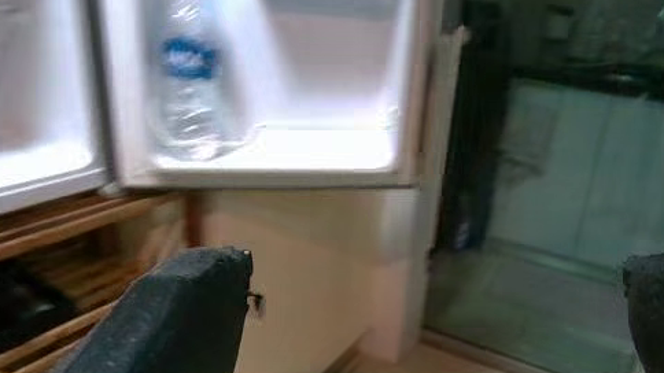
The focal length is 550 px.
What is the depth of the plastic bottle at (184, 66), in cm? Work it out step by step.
Physical span ≈ 6.2 cm
Edges: (162, 66), (218, 66)
Span in pixels = 218 − 162 = 56 px
Depth = focal length × physical span ÷ span in pixels = 550 × 6.2 ÷ 56 = 60.9 cm
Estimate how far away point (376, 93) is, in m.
0.718
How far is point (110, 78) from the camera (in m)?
0.654
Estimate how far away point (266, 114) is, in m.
0.693
